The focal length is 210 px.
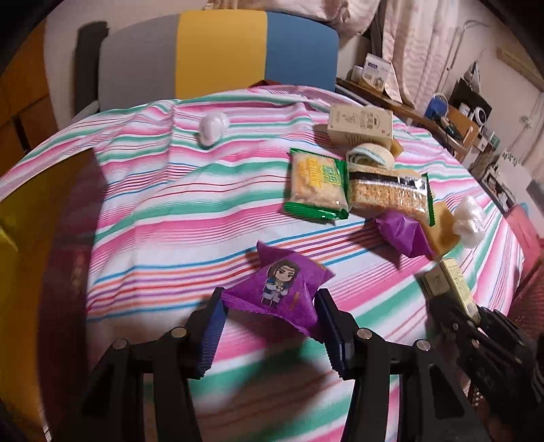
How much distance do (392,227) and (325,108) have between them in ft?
1.306

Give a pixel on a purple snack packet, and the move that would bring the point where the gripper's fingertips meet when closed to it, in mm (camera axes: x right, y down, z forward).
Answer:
[281, 284], offset (6, -11, -27)

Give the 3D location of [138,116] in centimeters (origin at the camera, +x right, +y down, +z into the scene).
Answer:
(-23.1, -21.2, 26.7)

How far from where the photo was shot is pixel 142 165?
0.671 ft

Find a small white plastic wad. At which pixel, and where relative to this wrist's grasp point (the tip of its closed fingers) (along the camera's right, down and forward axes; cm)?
(212, 127), offset (-7.4, -17.7, 10.6)

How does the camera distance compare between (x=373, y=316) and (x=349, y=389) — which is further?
(x=373, y=316)

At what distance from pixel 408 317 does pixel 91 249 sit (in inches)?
10.74

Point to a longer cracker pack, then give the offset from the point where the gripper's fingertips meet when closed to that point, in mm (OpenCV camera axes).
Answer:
[389,195], offset (119, -77, 51)

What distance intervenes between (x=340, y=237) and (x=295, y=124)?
0.233 metres

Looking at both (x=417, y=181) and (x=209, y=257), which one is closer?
(x=209, y=257)

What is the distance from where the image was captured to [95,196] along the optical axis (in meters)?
0.151

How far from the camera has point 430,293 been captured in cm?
14.7

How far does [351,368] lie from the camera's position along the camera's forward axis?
62mm

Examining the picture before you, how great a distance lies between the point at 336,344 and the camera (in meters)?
0.073

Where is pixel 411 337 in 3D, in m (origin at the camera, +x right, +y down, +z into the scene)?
(0.111, 0.078, 0.122)

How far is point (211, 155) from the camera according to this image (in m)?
0.242

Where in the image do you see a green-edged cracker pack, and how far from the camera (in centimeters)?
[316, 185], 18.4 centimeters

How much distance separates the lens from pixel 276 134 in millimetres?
286

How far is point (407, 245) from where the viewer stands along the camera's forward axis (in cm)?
15.1

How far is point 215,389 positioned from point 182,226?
0.119 m

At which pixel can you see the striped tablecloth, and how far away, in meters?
(170,217), 0.154 meters

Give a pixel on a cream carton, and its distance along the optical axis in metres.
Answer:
[360, 123], 0.242 metres

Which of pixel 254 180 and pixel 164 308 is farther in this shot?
pixel 254 180
